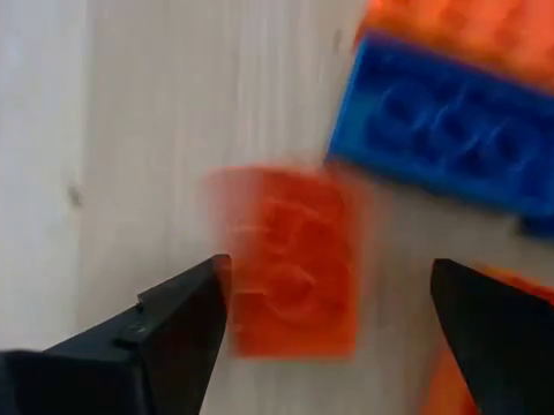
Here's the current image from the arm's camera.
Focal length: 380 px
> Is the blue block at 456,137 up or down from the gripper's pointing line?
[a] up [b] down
a
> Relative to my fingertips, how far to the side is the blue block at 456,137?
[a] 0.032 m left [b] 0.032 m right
b
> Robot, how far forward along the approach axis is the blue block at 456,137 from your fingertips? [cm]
0.7 cm.
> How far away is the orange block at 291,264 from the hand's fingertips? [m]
0.015 m.
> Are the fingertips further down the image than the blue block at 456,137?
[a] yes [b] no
a
